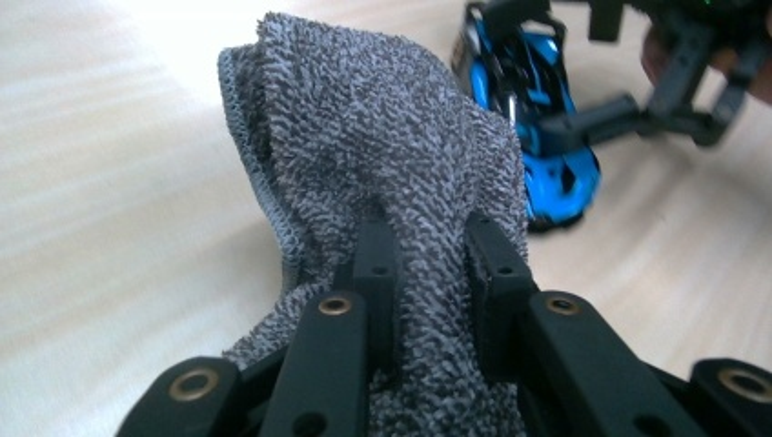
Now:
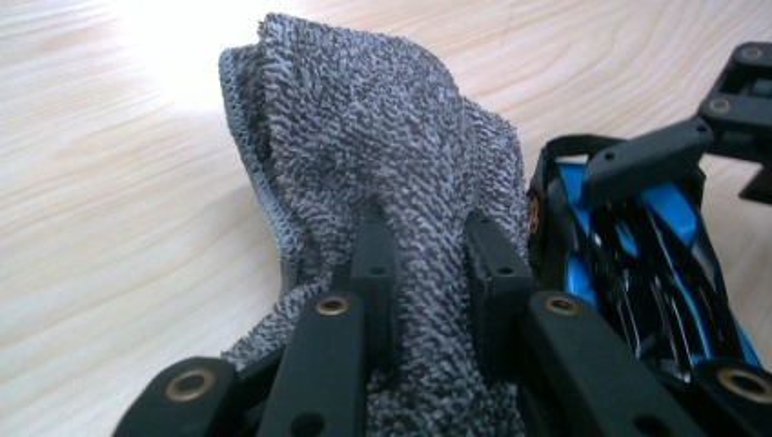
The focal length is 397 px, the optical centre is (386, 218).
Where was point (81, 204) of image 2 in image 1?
[184, 17]
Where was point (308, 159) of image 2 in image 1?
moved
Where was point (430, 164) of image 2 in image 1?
moved
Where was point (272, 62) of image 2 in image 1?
moved
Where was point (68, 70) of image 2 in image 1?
out of view
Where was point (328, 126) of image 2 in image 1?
moved
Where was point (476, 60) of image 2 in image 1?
out of view
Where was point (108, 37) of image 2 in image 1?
out of view
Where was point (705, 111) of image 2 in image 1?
moved
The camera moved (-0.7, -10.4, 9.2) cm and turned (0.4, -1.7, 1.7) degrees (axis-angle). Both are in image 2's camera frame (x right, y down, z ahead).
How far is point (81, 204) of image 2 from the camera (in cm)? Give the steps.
Same point in image 1: (184, 17)
Lens distortion: small
Corrected for the turn = (184, 17) rotated by (-0.4, 1.7, -1.7) degrees = (194, 29)
Disparity in y = 29 - 204 = -175 px
Pixels from centre = 29 - 218 = -189 px
Depth = (focal length · move down - pixels from centre · move ahead) / disparity = (397 · (-10.4) - (-189) · 9.2) / (-175) = (-4128.8 - (-1738.8)) / (-175) = -2390 / (-175) = 13.7 cm
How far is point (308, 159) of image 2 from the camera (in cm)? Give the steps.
Same point in image 1: it moved, so can't triangulate
Depth by eye ≈ 8.5 cm
